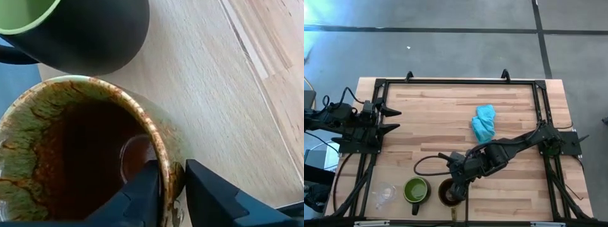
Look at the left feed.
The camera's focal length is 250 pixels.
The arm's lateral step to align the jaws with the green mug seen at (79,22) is 5 centimeters left.
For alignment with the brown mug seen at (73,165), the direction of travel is left.
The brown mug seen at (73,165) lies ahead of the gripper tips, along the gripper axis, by 4 centimeters.
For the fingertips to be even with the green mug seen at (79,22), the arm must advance 6 centimeters.
